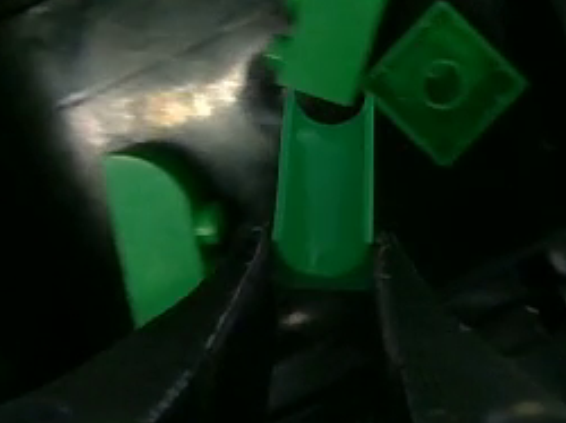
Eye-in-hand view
From the viewpoint of this photo, the green square lego located at (x=442, y=82) is 9.1 inches away.
Measured across, the green square lego located at (x=442, y=82) comes to 1.3 inches.
